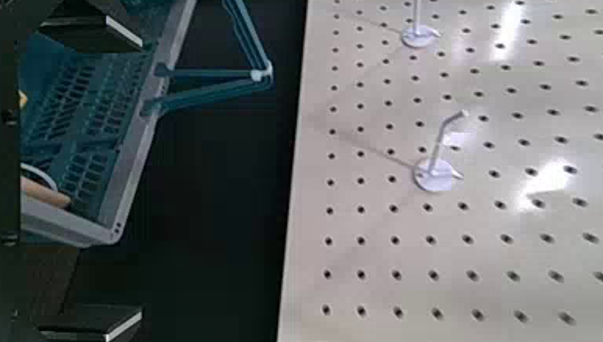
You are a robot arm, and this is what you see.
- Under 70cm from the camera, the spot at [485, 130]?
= yes
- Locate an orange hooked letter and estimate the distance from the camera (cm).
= orange hooked letter not found
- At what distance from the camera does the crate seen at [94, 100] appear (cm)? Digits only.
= 34.0
